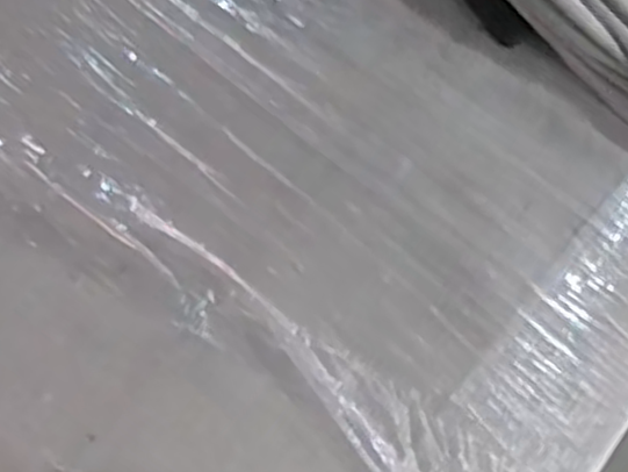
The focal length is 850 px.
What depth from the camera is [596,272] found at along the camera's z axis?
22.68 inches

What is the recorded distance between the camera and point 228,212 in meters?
0.601

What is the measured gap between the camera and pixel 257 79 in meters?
0.635

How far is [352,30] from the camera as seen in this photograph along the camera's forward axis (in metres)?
0.636

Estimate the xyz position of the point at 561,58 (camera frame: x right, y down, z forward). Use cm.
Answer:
(17.8, -12.6, 60.4)

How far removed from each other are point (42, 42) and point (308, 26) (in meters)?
0.192

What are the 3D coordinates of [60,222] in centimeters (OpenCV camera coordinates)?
(-16.9, -0.8, 60.0)

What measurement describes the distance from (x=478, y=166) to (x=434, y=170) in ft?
0.102

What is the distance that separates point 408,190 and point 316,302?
0.336 ft

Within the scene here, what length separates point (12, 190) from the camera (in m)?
0.606

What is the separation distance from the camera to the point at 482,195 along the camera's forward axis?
0.591 metres

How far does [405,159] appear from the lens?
1.973ft

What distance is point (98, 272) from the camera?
589mm

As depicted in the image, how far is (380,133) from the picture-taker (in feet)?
2.001

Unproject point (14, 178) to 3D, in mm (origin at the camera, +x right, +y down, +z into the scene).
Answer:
(-202, -38, 607)
